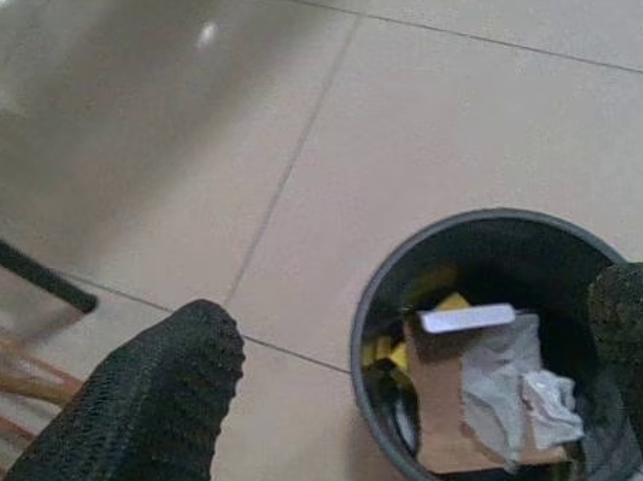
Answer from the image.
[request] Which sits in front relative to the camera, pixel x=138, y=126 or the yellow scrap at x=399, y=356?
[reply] The yellow scrap at x=399, y=356
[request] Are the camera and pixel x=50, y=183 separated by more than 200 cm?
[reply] No
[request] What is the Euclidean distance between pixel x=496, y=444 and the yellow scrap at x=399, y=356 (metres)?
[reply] About 0.129 m
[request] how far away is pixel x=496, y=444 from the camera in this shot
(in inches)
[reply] About 21.3 in
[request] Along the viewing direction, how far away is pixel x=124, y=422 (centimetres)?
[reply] About 6.6 cm
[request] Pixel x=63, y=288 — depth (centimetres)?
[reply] About 74.0 cm
